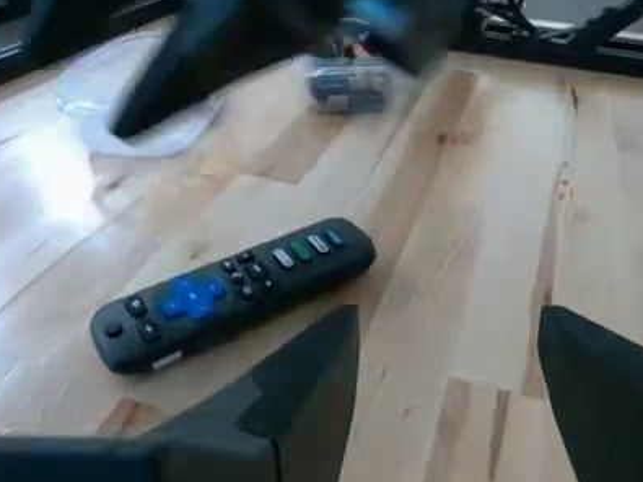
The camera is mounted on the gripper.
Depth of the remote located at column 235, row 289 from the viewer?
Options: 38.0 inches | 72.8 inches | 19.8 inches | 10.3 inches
10.3 inches

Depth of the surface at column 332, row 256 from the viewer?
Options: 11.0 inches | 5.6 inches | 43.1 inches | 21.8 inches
11.0 inches

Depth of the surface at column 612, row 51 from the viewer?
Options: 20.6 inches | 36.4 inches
20.6 inches

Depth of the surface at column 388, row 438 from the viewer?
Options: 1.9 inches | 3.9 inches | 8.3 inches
8.3 inches

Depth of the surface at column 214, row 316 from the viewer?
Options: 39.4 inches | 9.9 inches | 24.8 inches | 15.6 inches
9.9 inches

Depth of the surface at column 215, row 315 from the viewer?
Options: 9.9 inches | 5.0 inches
9.9 inches

